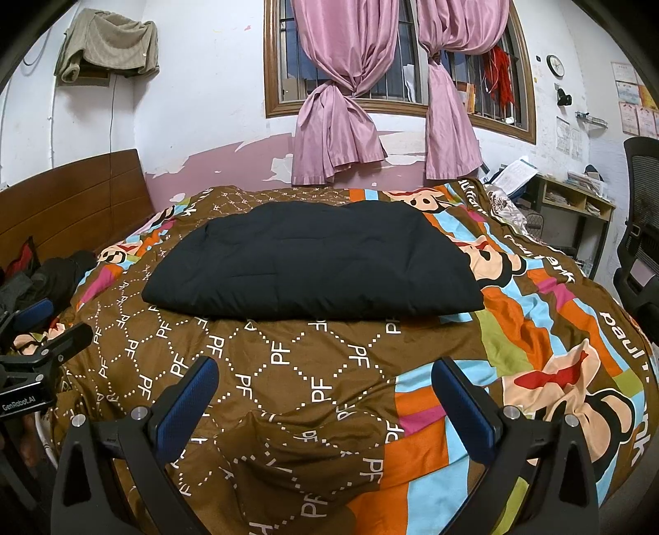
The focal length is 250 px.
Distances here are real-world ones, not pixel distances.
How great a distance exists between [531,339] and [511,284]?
243mm

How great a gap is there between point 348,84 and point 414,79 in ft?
1.44

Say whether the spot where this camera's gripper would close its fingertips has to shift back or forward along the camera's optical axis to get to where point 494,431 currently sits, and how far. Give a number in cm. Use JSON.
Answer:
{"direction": "back", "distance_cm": 7.4}

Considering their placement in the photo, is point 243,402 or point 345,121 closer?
point 243,402

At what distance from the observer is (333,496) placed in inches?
7.11

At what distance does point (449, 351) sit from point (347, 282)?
173 millimetres

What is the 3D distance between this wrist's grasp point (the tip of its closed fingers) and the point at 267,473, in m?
0.14

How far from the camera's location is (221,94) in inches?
40.67

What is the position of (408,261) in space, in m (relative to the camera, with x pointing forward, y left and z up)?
(0.326, -0.111, 0.034)

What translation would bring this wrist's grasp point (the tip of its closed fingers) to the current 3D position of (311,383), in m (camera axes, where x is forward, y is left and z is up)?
(0.169, 0.019, -0.085)

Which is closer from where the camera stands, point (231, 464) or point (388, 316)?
point (231, 464)

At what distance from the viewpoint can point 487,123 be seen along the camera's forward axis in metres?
1.07

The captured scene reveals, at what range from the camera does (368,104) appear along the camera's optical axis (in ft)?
3.58

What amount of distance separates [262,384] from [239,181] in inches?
51.78

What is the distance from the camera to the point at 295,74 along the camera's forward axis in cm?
105.2

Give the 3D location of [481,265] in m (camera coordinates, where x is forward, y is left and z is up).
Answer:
(0.569, -0.405, 0.055)

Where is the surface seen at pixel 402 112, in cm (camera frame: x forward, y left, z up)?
(110.4, -42.3, 95.9)

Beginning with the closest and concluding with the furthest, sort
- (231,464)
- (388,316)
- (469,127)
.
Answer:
1. (231,464)
2. (388,316)
3. (469,127)

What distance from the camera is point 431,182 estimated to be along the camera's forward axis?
129.4 centimetres

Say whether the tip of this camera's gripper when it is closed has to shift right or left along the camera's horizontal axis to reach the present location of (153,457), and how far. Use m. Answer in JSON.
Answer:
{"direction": "left", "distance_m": 0.048}

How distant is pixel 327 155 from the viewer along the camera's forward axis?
3.767ft

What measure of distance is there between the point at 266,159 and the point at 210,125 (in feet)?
1.36

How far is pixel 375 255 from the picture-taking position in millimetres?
332

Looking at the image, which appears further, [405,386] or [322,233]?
[322,233]

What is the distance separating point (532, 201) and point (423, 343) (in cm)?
133.0

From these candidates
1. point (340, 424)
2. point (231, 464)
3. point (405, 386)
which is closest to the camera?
point (231, 464)

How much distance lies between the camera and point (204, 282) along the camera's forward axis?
1.123 ft
